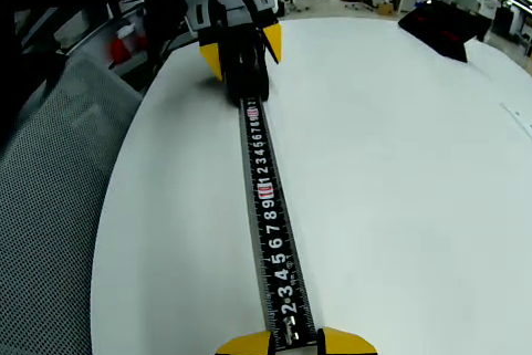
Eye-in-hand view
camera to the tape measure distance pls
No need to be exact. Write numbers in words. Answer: Twelve centimetres
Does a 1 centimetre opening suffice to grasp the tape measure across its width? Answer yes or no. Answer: No
